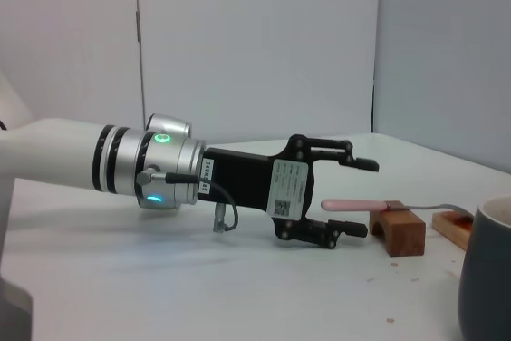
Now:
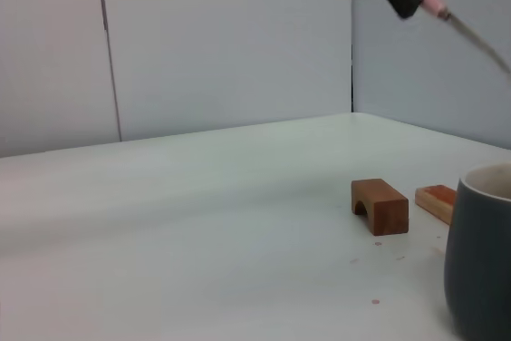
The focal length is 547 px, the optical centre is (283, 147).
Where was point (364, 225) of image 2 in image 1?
[381, 245]
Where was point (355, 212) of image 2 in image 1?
[373, 233]
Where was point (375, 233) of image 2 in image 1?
[392, 254]
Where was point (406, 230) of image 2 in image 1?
[422, 253]
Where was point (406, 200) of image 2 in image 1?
[423, 224]
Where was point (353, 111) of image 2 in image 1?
[373, 131]
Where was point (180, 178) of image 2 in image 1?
hidden
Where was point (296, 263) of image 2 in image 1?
[315, 279]
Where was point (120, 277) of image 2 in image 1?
[148, 283]
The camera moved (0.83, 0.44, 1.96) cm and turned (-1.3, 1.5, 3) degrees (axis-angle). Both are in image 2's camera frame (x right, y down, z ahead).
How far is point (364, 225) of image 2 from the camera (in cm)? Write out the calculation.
Same point in image 1: (381, 245)
Lens distortion: small
Without the rotation = (381, 245) rotated by (1.3, -1.5, -3) degrees = (371, 227)
Shift in x = 371 - 364 = 7 px, too small to triangulate
Estimated depth: about 47.4 cm
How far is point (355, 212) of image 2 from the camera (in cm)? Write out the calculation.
Same point in image 1: (373, 233)
Lens distortion: small
Without the rotation = (373, 233) rotated by (1.3, -1.5, -3) degrees = (362, 216)
Shift in x = 362 - 355 = 7 px, too small to triangulate
Estimated depth: about 49.6 cm
